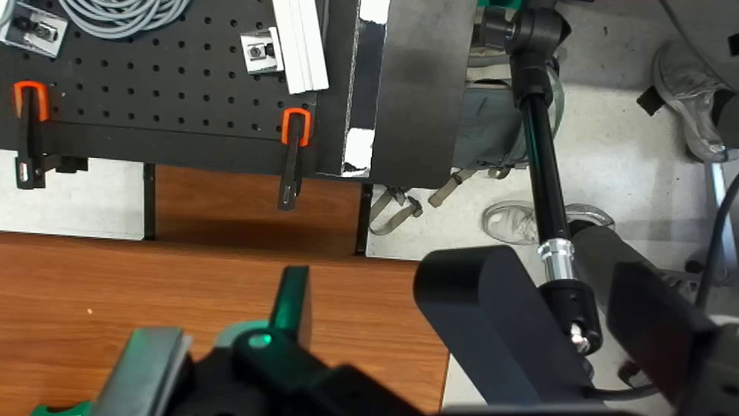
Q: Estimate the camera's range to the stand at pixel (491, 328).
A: 0.196 m
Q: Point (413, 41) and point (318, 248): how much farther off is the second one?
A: 0.730 m
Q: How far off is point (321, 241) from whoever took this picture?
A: 1.307 m
